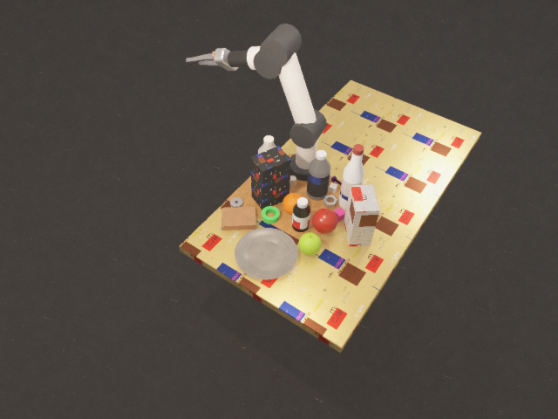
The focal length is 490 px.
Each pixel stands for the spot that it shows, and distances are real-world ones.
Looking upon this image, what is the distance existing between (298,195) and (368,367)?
31.69 inches

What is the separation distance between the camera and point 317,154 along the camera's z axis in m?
1.434

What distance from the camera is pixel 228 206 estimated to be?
1523 millimetres

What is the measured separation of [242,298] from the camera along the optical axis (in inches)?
80.95

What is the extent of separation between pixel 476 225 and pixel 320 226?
48.58 inches

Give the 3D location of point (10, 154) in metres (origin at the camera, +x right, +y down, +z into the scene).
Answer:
(-1.412, -0.286, 2.580)

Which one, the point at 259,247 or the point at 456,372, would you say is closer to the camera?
the point at 259,247

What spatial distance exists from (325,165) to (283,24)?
408 millimetres

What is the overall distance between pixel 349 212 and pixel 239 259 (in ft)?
1.117

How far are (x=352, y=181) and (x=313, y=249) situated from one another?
9.20 inches

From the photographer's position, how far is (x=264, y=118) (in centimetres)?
282.1

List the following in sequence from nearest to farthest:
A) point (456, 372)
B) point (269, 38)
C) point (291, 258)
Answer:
point (269, 38) < point (291, 258) < point (456, 372)

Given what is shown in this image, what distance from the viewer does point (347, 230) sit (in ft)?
4.732

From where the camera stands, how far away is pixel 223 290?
2079 mm

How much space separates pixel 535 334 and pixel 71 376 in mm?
1815

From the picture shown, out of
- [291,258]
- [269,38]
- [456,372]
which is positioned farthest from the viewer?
[456,372]

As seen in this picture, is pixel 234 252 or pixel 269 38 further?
pixel 234 252

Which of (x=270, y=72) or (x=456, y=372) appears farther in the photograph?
(x=456, y=372)

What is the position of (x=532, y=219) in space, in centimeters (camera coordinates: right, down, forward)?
(122.2, 4.8, 237.1)

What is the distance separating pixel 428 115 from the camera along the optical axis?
1.834m

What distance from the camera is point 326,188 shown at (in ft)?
4.984

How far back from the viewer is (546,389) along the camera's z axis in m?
1.832

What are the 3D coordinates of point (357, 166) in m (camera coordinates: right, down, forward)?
(0.225, -0.123, 1.401)
